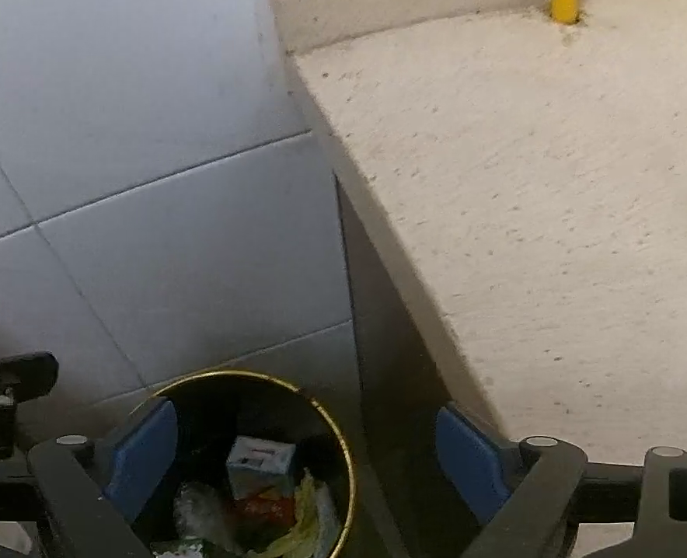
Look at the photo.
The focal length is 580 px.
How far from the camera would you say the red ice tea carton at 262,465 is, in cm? 55.4 cm.
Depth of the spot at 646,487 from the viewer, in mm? 76 mm.
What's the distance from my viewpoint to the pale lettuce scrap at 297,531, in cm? 56.7 cm.
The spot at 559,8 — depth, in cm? 33.6 cm.
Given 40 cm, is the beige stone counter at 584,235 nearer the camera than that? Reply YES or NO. YES.
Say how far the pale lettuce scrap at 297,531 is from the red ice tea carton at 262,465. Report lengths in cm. 8.6 cm.
